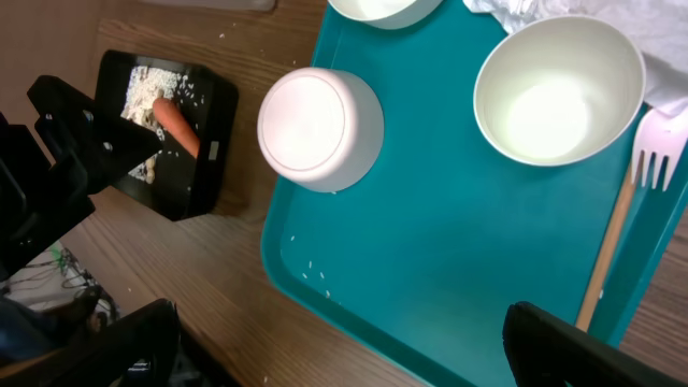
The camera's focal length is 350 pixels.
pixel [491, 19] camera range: 10.7in.
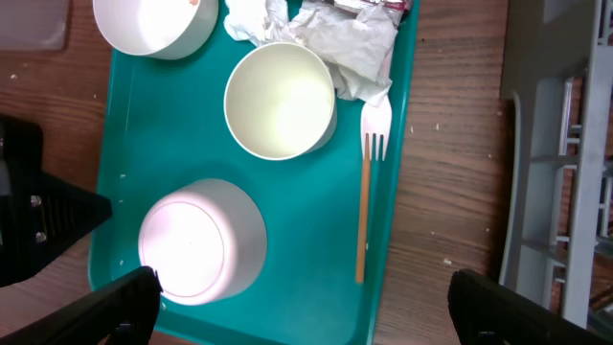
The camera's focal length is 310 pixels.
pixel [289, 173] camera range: 11.4in.
